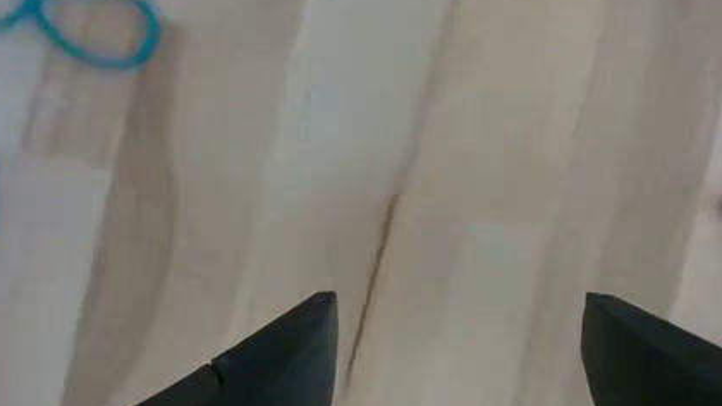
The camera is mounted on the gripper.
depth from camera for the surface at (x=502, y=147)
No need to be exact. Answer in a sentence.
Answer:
By my estimate, the surface at (x=502, y=147) is 17 cm from the camera.
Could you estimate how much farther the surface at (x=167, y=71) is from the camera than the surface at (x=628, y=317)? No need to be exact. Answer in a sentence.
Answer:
How much farther the surface at (x=167, y=71) is than the surface at (x=628, y=317) from the camera: 9 cm.
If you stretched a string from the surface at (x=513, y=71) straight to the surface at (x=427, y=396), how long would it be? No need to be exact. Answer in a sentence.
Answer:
The real-world distance between the surface at (x=513, y=71) and the surface at (x=427, y=396) is approximately 10 cm.
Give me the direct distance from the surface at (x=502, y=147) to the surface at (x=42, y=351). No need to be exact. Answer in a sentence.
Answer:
The vector from the surface at (x=502, y=147) to the surface at (x=42, y=351) has a length of 15 cm.
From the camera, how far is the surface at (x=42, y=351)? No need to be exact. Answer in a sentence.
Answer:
The picture puts the surface at (x=42, y=351) at a depth of 18 cm.
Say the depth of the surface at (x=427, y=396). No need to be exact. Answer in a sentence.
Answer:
From the lens, the surface at (x=427, y=396) is about 17 cm away.
